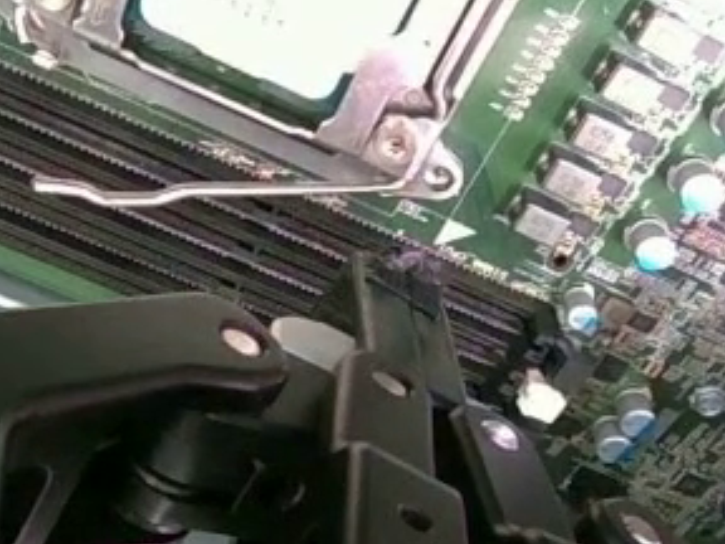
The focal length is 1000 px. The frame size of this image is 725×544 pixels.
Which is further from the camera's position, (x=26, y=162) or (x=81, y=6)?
(x=26, y=162)

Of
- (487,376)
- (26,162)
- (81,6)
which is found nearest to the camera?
(81,6)

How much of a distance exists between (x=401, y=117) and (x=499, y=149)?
0.02 meters

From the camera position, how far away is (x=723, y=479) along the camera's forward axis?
24.6 cm

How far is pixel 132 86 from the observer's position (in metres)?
0.20

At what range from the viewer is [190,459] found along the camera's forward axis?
10.5 cm

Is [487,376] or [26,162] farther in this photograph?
[487,376]

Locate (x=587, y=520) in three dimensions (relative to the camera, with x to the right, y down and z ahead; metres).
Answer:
(0.027, 0.030, 0.119)

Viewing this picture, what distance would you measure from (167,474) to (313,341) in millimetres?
34

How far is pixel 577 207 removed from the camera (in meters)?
0.21

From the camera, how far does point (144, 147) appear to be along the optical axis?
7.93 inches

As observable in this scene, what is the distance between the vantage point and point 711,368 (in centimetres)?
22.9

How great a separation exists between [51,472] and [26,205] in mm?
126

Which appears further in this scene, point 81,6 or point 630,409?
point 630,409

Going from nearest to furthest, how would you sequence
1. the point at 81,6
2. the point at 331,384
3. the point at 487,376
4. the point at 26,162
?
the point at 331,384, the point at 81,6, the point at 26,162, the point at 487,376

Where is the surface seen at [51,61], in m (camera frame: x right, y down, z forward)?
(-0.059, -0.040, 0.191)

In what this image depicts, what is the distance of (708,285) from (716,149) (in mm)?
32

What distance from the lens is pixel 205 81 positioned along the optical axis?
0.641 feet

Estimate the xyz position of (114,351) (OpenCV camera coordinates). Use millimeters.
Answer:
(-25, 8, 98)

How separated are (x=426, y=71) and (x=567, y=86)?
0.092 feet

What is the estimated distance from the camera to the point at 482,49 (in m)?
0.19

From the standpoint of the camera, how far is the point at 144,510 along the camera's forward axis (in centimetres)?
10.6

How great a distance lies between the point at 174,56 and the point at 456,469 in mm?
109
